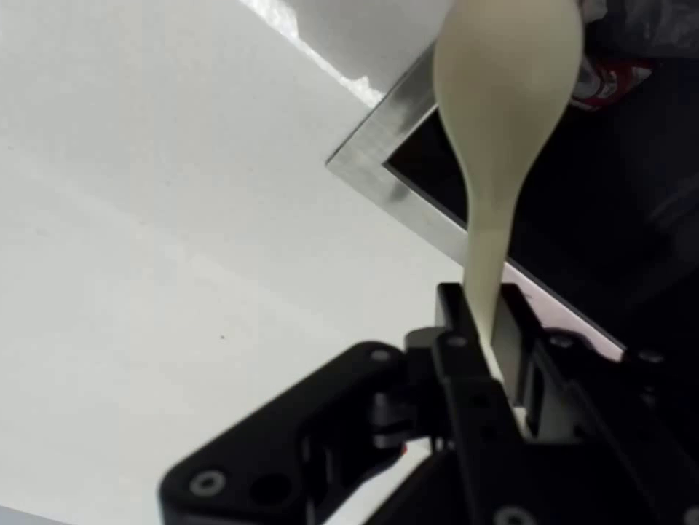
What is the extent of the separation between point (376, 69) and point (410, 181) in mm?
50

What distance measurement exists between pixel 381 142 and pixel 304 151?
0.031 m

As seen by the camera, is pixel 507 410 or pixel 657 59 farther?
pixel 657 59

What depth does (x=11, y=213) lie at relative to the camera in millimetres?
236

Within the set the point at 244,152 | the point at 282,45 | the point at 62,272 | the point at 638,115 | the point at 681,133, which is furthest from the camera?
the point at 638,115

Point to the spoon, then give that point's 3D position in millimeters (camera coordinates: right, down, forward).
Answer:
(506, 80), at (44, -51, 147)

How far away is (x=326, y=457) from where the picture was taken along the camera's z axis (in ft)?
0.331

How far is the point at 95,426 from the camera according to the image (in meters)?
0.335

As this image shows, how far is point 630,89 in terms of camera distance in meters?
0.504

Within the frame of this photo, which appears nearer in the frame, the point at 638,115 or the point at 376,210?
the point at 376,210

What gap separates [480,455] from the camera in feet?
0.267

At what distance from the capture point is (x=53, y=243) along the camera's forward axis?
0.807ft

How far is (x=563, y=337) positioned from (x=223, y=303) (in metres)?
0.183

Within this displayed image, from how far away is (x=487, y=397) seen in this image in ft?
0.319

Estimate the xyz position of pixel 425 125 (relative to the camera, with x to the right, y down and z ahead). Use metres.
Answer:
(0.030, -0.054, 0.209)

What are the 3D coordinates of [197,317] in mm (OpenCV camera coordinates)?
(-77, 28, 276)

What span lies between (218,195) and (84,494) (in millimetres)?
284

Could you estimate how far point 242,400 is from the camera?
1.052 feet
